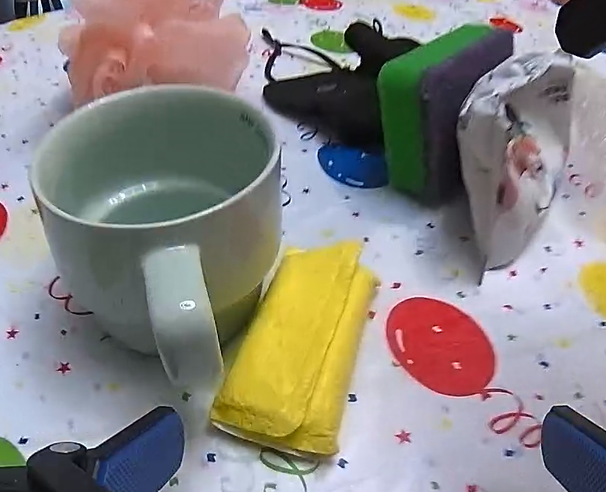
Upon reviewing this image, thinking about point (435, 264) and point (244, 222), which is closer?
point (244, 222)

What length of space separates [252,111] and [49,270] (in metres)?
0.124

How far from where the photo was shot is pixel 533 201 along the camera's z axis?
10.05 inches

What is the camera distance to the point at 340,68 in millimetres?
385

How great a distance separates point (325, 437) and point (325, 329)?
0.040m

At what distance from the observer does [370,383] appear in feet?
0.679

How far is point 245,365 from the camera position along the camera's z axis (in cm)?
19.0

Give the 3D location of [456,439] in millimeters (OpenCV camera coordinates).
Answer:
(55, 70, 189)

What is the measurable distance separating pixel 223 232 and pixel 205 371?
0.138ft

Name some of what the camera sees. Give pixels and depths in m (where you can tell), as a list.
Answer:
- green mug (157,221)
- yellow cloth (299,348): 0.194 m

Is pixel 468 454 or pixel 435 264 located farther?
pixel 435 264

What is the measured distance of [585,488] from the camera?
0.097 meters

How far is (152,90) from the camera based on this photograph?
21.7 centimetres

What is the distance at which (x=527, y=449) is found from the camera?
185 mm

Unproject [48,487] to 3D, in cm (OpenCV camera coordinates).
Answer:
(-4.1, 3.6, 7.5)

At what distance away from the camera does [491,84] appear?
0.839 feet

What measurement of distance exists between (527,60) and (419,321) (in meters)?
0.155

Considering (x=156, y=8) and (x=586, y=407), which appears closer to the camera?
(x=586, y=407)
